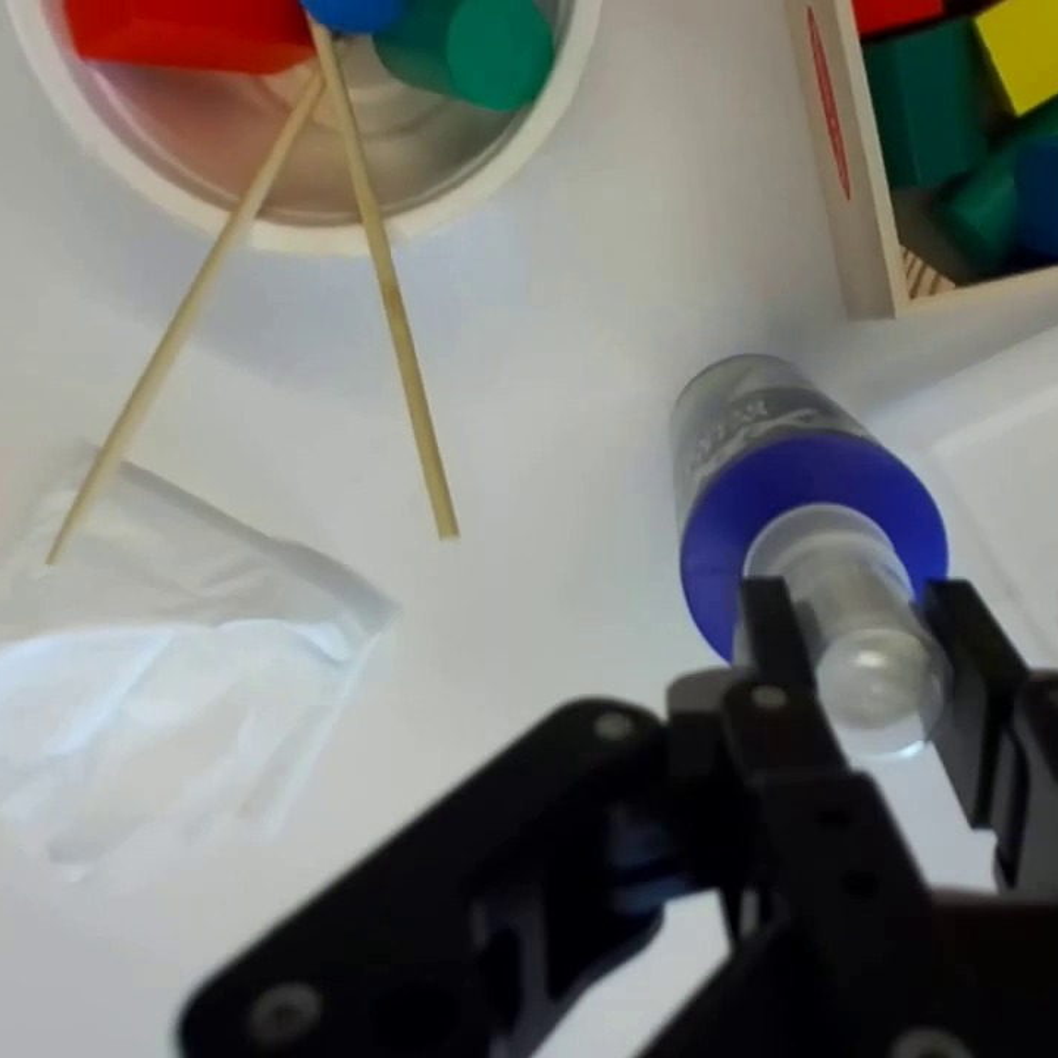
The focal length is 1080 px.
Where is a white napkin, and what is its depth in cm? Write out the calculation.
Pixel: (143, 685)
Edges: (50, 859), (233, 522)
Apparent span = sqrt((233 - 50)**2 + (859 - 522)**2) = 383 px
True span ~ 13.5 cm
Distance = focal length * true span / apparent span = 1080 * 13.5 / 383 = 38.1 cm
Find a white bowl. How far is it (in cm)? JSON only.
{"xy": [175, 127], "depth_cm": 29.8}
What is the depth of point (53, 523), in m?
0.336
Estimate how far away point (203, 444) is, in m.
0.350
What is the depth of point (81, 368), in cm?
34.4
